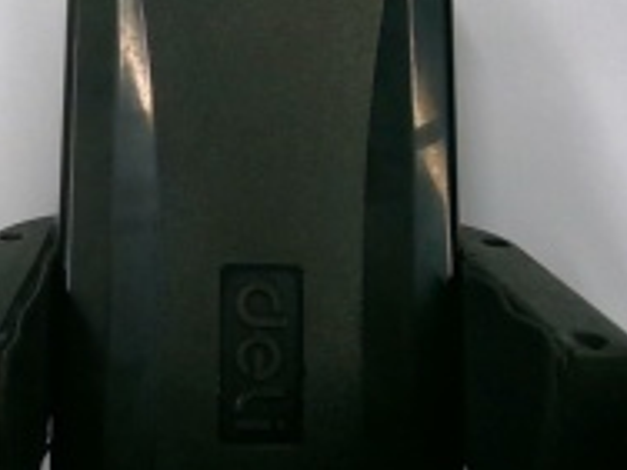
Going straight from the surface at [81, 58] to the black box near [258, 231] covers 2.7cm.
The distance from the camera to the black box near [258, 231] is 7.8cm.
The distance from the surface at [451, 101] to the surface at [378, 88] is 0.9cm.
